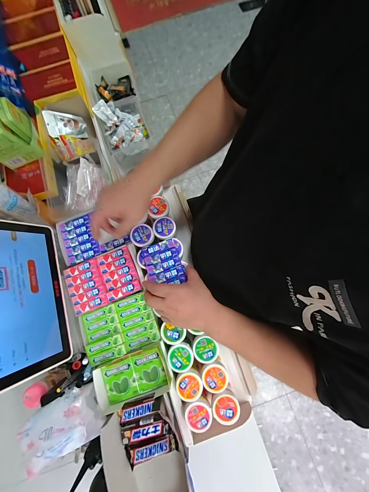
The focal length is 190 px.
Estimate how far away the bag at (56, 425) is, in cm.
35.6
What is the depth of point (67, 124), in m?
0.56
